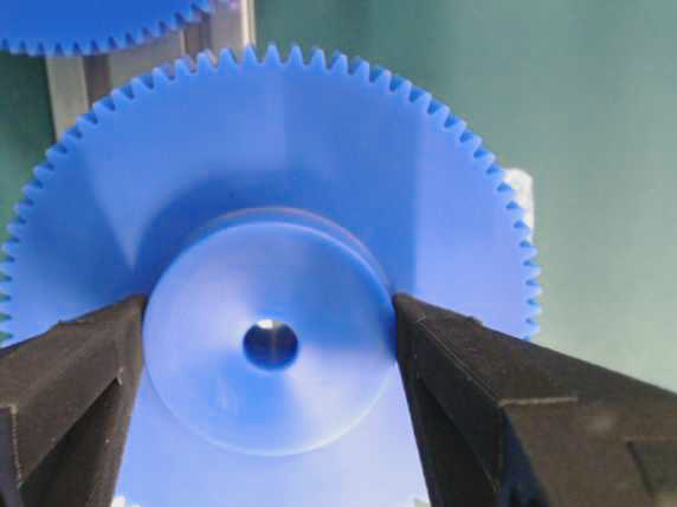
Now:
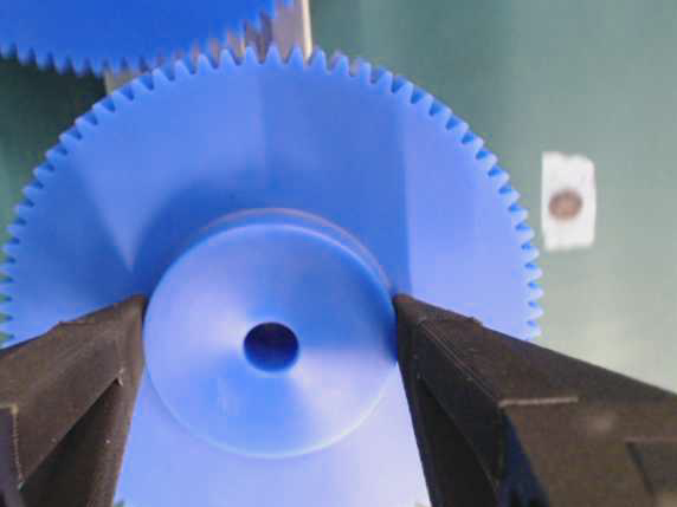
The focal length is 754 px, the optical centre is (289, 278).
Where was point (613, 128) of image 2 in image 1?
[549, 139]
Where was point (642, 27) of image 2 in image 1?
[576, 41]
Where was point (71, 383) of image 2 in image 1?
on the gripper
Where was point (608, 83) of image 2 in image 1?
[544, 94]
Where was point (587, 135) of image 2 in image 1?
[524, 145]
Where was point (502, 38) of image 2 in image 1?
[441, 46]
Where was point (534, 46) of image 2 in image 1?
[472, 55]
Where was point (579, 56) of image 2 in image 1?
[516, 66]
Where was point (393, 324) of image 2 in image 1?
moved
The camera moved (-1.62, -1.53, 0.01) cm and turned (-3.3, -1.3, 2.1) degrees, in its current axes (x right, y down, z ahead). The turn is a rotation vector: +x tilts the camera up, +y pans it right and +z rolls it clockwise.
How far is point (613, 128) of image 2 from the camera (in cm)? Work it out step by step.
In image 1: (549, 139)
Lens distortion: small
Without the rotation = (549, 139) rotated by (3.3, 1.3, -2.1) degrees = (566, 82)
Parallax in x = 566 - 613 = -47 px
Pixels from centre = 566 - 289 = 277 px
Depth = (focal length * move right - pixels from centre * move ahead) / parallax = (754 * (-1.62) - 277 * 0.01) / (-47) = (-1221.48 - 2.77) / (-47) = -1224.25 / (-47) = 26.0 cm
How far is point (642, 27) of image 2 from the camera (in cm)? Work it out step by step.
In image 1: (576, 41)
Lens distortion: small
Without the rotation = (576, 41) rotated by (3.3, 1.3, -2.1) degrees = (592, -21)
Parallax in x = 592 - 642 = -50 px
Pixels from centre = 592 - 289 = 303 px
Depth = (focal length * move right - pixels from centre * move ahead) / parallax = (754 * (-1.62) - 303 * 0.01) / (-50) = (-1221.48 - 3.03) / (-50) = -1224.51 / (-50) = 24.5 cm
